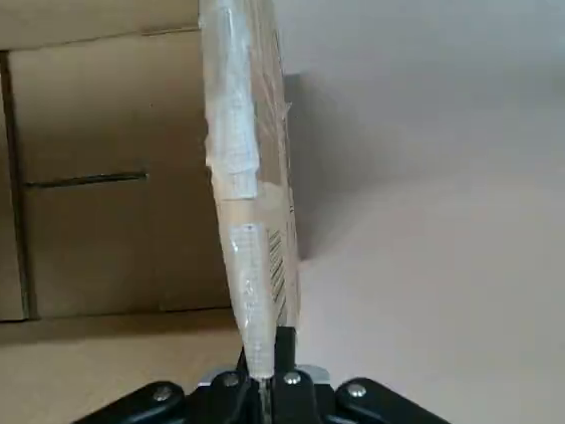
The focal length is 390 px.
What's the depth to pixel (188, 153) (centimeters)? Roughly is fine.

Roughly 32 cm.

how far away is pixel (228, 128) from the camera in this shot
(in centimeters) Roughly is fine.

Roughly 10 cm.

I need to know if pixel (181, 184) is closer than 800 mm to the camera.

Yes.

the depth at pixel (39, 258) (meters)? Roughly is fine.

Roughly 0.33 m.

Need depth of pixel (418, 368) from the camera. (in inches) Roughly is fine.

Roughly 14 in.

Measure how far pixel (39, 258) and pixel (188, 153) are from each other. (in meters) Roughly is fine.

Roughly 0.15 m.

